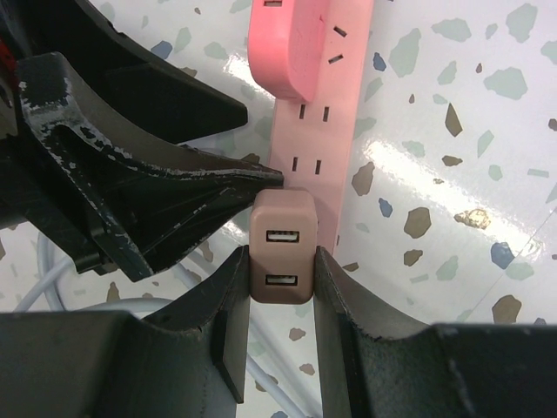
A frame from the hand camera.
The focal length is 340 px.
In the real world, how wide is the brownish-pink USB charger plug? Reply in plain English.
Approximately 2.5 cm.

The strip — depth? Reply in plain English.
Roughly 17.8 cm.

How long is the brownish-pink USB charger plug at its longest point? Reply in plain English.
It measures roughly 4.6 cm.

